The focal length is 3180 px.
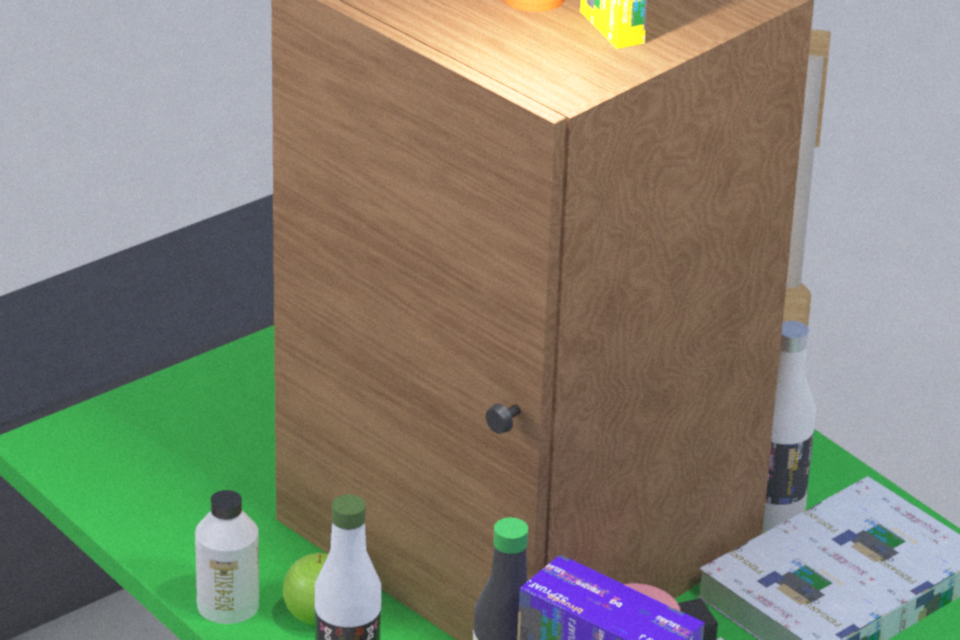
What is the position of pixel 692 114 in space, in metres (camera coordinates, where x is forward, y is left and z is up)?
(2.781, -0.186, 0.180)

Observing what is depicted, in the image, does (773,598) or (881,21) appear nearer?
(773,598)

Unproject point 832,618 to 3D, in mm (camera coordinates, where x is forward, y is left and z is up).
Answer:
(3033, -336, -284)

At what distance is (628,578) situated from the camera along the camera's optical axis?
3.029m

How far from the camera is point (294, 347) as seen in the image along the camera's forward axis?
3.050m

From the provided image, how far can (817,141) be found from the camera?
428.8cm

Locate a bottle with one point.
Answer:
[790,431]

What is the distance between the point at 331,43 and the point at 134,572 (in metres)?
0.610

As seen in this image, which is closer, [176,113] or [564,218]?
[564,218]

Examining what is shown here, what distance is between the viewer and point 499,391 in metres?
2.843

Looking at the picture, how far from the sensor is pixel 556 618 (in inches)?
109.27

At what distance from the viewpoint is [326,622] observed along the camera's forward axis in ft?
9.458

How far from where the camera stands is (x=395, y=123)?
280.3cm

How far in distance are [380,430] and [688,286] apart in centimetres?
33.2

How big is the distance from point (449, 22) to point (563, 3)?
0.109m

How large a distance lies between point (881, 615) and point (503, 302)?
1.742 ft

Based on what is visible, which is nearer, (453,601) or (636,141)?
(636,141)

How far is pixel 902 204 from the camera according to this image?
5.479 m
